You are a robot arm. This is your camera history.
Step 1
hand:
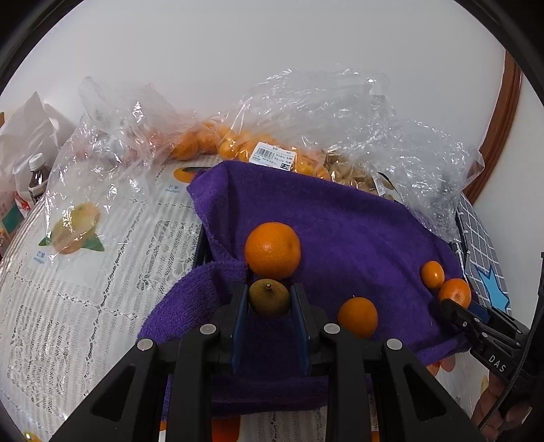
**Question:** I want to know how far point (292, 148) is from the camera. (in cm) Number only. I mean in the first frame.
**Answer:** 27.8

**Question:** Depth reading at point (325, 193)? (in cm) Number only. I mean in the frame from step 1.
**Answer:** 23.8

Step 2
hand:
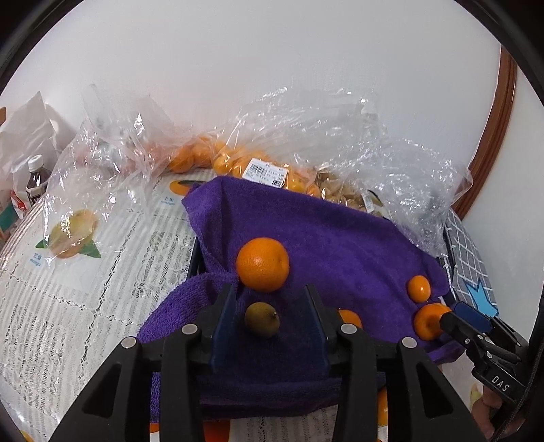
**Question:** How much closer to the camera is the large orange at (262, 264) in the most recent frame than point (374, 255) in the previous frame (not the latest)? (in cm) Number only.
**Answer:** 6.9

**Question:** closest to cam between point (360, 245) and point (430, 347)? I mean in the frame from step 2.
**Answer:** point (430, 347)

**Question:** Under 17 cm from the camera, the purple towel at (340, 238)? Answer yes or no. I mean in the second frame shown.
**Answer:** No.

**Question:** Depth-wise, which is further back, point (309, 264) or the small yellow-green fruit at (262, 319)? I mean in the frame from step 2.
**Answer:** point (309, 264)

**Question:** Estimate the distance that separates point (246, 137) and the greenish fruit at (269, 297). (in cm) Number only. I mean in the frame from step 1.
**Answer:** 24.5

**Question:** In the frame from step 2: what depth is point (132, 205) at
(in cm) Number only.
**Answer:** 19.7

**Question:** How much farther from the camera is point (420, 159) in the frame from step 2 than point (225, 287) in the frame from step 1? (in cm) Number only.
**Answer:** 11.4

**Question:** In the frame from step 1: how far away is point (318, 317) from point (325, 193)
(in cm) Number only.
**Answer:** 17.9

